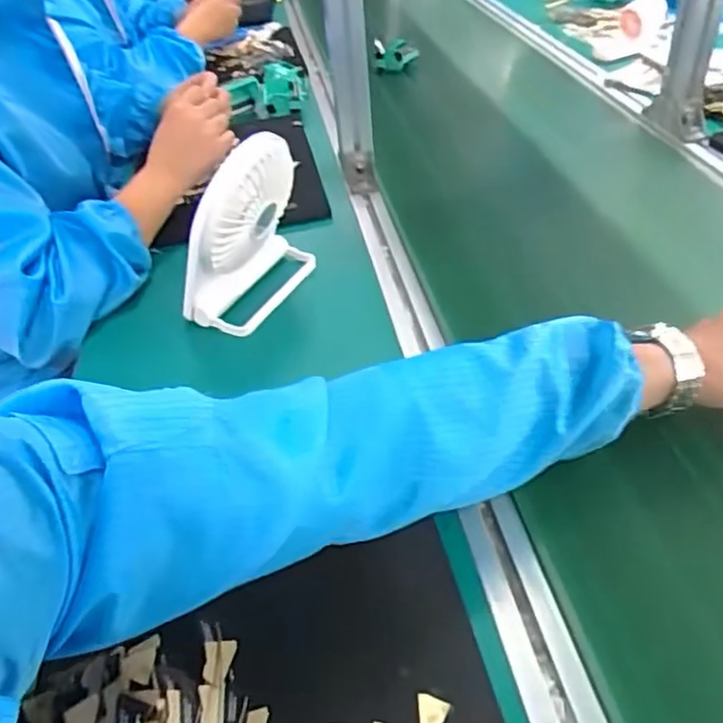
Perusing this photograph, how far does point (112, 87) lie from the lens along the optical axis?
1002 millimetres

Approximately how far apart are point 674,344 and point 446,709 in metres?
0.293

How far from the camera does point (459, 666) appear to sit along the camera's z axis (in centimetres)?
34.9

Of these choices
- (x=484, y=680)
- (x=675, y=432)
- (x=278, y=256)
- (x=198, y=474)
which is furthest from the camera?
(x=278, y=256)

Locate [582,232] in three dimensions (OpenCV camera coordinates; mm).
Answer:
(300, -176, 876)

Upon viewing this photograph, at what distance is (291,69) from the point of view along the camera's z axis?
112.4cm

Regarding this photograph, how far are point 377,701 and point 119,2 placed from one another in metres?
1.585

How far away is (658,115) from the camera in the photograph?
36.14 inches

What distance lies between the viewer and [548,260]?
0.896 metres

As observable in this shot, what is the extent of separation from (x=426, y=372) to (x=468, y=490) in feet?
0.259

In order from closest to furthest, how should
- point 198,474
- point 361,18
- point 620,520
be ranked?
point 198,474, point 620,520, point 361,18

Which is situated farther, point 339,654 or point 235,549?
point 339,654

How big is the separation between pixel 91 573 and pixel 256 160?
379 millimetres

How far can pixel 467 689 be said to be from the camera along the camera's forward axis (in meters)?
0.341

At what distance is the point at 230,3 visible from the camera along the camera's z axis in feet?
4.262

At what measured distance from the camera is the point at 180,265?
74.0cm

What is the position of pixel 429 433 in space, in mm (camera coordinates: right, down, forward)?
(39, 41, 368)

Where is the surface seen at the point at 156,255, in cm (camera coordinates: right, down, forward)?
(-23.2, -11.9, 72.6)

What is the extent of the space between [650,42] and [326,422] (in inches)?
45.98

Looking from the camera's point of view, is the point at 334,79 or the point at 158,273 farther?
the point at 334,79

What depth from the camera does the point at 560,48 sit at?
1.242 metres

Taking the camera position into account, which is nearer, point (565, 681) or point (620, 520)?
point (565, 681)

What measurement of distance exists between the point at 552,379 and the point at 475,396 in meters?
0.056
